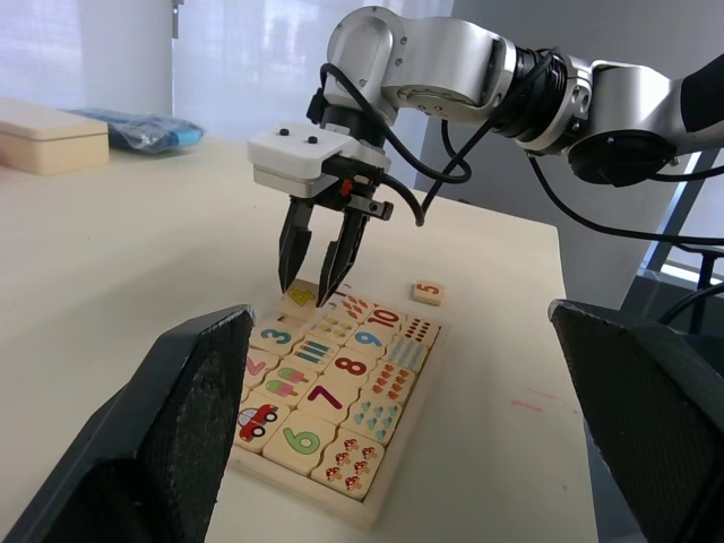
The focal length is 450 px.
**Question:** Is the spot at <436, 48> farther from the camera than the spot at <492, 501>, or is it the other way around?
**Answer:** The spot at <436, 48>

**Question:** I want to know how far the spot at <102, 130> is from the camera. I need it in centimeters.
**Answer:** 60.7 cm

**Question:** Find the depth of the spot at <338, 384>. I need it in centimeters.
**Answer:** 27.8 cm

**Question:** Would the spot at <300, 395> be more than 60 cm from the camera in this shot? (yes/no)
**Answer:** No

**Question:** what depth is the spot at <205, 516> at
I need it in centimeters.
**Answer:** 7.1 cm

